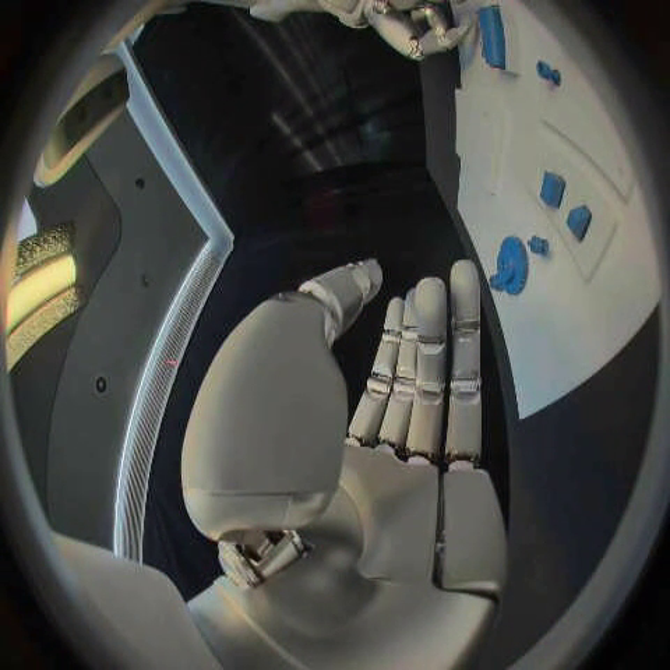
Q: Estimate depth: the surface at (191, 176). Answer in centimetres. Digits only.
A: 119.8
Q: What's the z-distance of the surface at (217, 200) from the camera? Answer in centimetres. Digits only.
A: 144.9
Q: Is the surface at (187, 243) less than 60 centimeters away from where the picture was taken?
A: No.
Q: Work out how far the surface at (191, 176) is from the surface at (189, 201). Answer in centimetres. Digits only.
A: 24.4
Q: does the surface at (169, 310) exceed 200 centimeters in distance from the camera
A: No.
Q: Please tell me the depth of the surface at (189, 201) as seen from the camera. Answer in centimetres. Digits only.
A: 118.8
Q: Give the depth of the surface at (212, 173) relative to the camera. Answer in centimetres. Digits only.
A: 125.1
